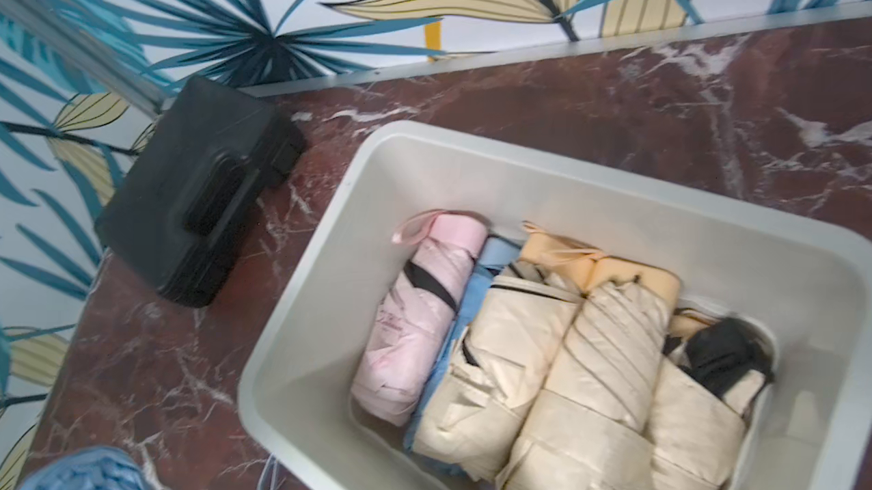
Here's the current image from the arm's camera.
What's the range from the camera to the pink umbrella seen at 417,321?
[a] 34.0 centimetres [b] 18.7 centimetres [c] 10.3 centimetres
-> [a]
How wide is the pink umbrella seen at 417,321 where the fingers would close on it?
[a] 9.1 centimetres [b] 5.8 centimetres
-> [b]
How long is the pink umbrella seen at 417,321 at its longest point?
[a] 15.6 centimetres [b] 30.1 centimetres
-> [a]
